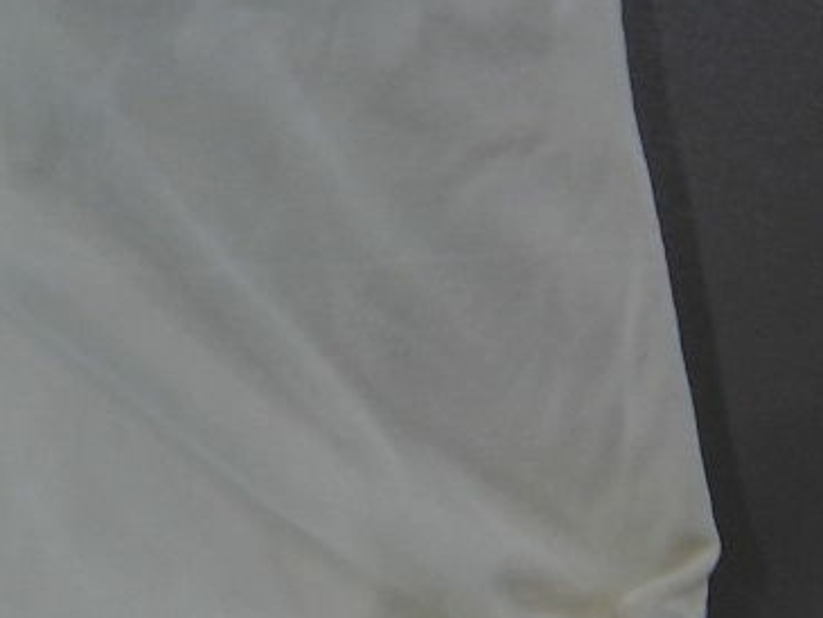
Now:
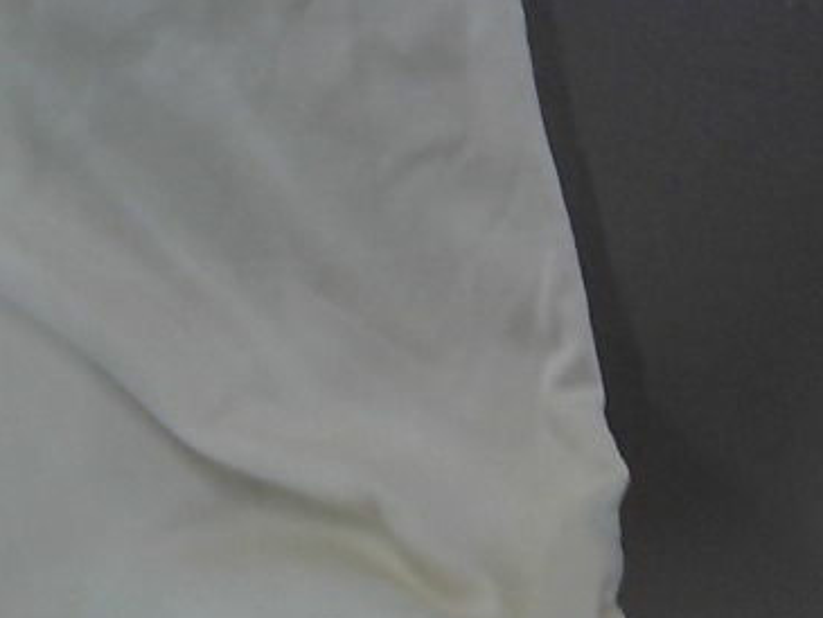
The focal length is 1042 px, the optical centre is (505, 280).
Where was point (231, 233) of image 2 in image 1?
[271, 227]
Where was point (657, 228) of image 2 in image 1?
[762, 245]
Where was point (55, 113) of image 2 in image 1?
[76, 82]
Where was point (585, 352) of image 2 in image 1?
[675, 385]
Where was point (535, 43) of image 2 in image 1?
[632, 27]
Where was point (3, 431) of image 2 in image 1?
[0, 440]
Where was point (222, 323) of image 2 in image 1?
[256, 329]
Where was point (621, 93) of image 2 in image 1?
[728, 88]
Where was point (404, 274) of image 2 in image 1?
[469, 283]
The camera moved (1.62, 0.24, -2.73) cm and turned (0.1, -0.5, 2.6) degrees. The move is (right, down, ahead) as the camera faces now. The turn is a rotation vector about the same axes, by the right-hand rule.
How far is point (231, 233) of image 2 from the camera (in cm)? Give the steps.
Same point in image 1: (271, 227)
Lens distortion: small
Corrected for the turn = (271, 227) rotated by (-0.1, 0.5, -2.6) degrees = (278, 239)
Disparity in x = 278 − 231 = 47 px
Pixels from centre = 278 − 505 = -227 px
Depth = (focal length × move right − pixels from centre × move ahead) / disparity = (1042 × 1.62 − (-227) × (-2.73)) / 47 = (1688.04 − 619.71) / 47 = 1068.33 / 47 = 22.7 cm
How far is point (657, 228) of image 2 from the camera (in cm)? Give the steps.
Same point in image 1: (762, 245)
Lens distortion: small
Corrected for the turn = (762, 245) rotated by (-0.1, 0.5, -2.6) degrees = (770, 235)
Disparity in x = 770 − 657 = 113 px
Pixels from centre = 770 − 505 = 265 px
Depth = (focal length × move right − pixels from centre × move ahead) / disparity = (1042 × 1.62 − 265 × (-2.73)) / 113 = (1688.04 − (-723.45)) / 113 = 2411.49 / 113 = 21.3 cm
